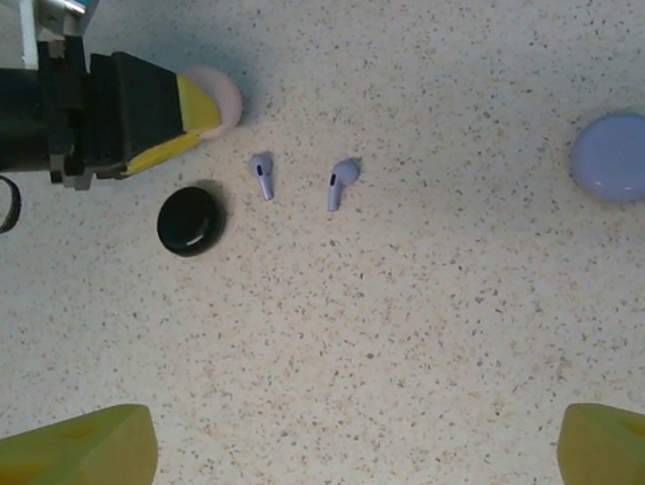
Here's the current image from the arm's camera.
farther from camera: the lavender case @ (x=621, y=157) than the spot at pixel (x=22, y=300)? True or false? false
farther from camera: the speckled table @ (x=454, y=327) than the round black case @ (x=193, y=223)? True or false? false
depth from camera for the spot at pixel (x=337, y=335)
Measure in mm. ~317 millimeters
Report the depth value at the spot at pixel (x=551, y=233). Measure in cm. ~28.5 centimeters
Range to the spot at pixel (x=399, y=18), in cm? ~35.7 centimeters
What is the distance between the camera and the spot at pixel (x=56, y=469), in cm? ~7.0 centimeters
